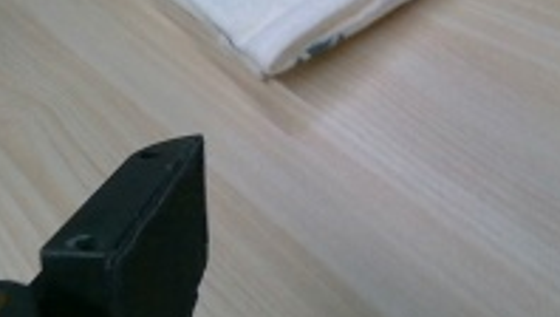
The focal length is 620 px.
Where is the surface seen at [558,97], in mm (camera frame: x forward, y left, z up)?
(163, -77, 17)

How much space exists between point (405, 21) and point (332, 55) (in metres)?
0.026

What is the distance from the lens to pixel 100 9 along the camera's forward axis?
0.776 feet

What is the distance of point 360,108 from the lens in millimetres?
179

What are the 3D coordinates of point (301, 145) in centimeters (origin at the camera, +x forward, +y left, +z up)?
(17.8, -0.7, 0.4)

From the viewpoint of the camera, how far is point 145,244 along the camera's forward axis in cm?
7.5

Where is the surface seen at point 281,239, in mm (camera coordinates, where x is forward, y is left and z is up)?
(163, -1, -21)

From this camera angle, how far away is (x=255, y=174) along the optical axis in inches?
6.95

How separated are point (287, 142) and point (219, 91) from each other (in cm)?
3.3

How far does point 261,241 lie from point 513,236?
6.4cm

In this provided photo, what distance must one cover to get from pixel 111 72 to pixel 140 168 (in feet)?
0.445

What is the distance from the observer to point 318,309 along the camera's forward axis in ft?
0.492

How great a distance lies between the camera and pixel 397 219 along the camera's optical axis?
6.18 inches

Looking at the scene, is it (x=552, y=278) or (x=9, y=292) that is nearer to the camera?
(x=9, y=292)

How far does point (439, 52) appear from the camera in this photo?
18.3 centimetres

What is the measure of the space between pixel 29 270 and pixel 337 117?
96 millimetres

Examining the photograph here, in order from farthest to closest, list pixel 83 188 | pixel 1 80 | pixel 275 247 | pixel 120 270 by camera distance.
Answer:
pixel 1 80 > pixel 83 188 > pixel 275 247 > pixel 120 270

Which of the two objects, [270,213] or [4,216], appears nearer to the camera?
[270,213]

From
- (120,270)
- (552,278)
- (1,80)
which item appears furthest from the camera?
(1,80)

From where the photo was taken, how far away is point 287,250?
0.528 ft

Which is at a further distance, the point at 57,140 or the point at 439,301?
the point at 57,140

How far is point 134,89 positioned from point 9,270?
0.066 meters

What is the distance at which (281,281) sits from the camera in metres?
0.157
